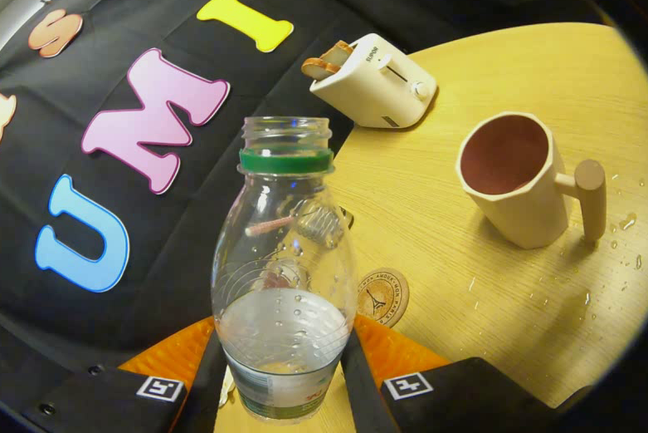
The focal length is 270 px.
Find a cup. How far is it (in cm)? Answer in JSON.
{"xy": [518, 184], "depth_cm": 17.7}
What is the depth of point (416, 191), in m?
0.354
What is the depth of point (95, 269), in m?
0.587
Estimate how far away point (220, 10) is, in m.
0.594
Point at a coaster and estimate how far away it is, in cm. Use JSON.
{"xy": [382, 287], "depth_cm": 30.6}
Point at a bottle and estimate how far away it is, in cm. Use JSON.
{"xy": [282, 286], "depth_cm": 8.6}
